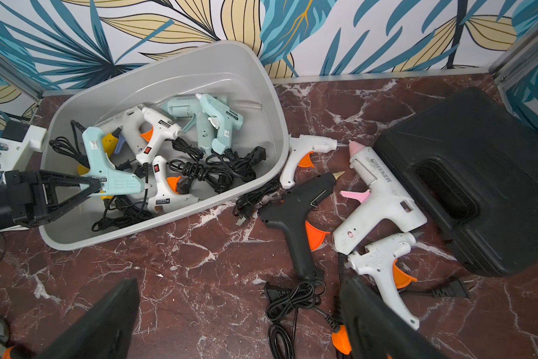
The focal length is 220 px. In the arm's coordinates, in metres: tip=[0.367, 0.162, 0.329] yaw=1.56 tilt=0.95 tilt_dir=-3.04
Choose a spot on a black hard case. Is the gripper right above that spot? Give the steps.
Black hard case: at (473, 175)
Where the gripper would land: (266, 287)
Offset right in the image ~ 0.312 m
Offset up in the image ~ 0.138 m
Image right, in the arm's axes = (cos(yaw), sin(yaw)) = (cos(1.56), sin(1.56)) = (0.011, 1.000)
Image up, in the arm's axes = (-sin(yaw), cos(yaw)) = (-1.000, 0.011)
Move = offset right * image right + offset up * image up = 0.312 * (0.011, 1.000) + 0.138 * (-1.000, 0.011) = (-0.135, 0.314) m
Goal = tip + move = (0.367, 0.162) + (-0.135, 0.314) = (0.232, 0.476) m
Distance to move = sqrt((-0.135)**2 + 0.314**2) = 0.342 m
Lined up (within 0.02 m)? 0.342 >= 0.02, so no
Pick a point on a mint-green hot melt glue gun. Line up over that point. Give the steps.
Mint-green hot melt glue gun: at (108, 172)
Where the gripper would land: (266, 287)
Offset right in the image ~ -0.257 m
Offset up in the image ~ 0.162 m
Image right, in the arm's axes = (cos(yaw), sin(yaw)) = (cos(1.56), sin(1.56)) = (0.011, 1.000)
Image up, in the arm's axes = (-sin(yaw), cos(yaw)) = (-1.000, 0.011)
Move = offset right * image right + offset up * image up = -0.257 * (0.011, 1.000) + 0.162 * (-1.000, 0.011) = (-0.165, -0.255) m
Goal = tip + move = (0.367, 0.162) + (-0.165, -0.255) = (0.202, -0.093) m
Distance to move = sqrt((-0.165)**2 + (-0.255)**2) = 0.304 m
Lined up before moving (within 0.02 m)? 0.304 >= 0.02, so no
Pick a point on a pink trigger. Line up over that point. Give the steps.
Pink trigger: at (358, 196)
Where the gripper would land: (266, 287)
Offset right in the image ~ 0.166 m
Offset up in the image ~ 0.132 m
Image right, in the arm's axes = (cos(yaw), sin(yaw)) = (cos(1.56), sin(1.56)) = (0.011, 1.000)
Image up, in the arm's axes = (-sin(yaw), cos(yaw)) = (-1.000, 0.011)
Move = offset right * image right + offset up * image up = 0.166 * (0.011, 1.000) + 0.132 * (-1.000, 0.011) = (-0.130, 0.167) m
Goal = tip + move = (0.367, 0.162) + (-0.130, 0.167) = (0.237, 0.329) m
Distance to move = sqrt((-0.130)**2 + 0.167**2) = 0.212 m
Lined up before moving (within 0.02 m)? 0.212 >= 0.02, so no
